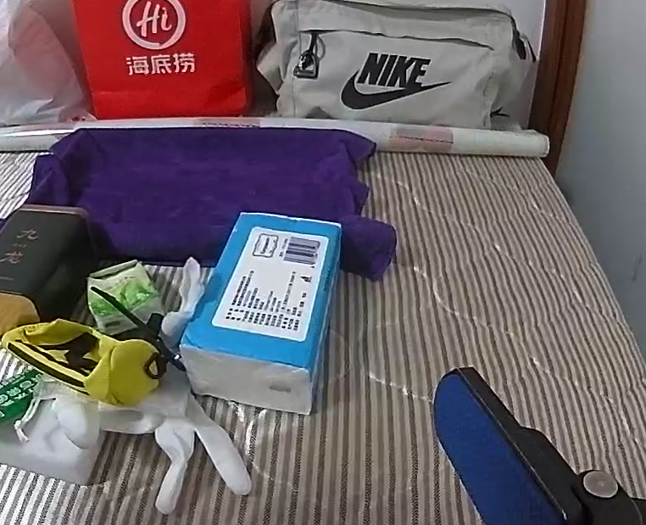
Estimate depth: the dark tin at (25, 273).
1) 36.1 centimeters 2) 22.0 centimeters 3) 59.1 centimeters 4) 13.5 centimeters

1

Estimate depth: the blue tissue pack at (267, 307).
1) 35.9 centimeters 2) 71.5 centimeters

1

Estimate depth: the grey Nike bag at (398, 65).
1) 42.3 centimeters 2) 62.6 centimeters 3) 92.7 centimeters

2

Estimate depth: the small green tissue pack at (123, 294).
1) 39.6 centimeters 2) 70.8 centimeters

1

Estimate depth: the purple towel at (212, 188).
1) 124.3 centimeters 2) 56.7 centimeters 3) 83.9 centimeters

2

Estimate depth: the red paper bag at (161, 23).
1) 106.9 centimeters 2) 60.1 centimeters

2

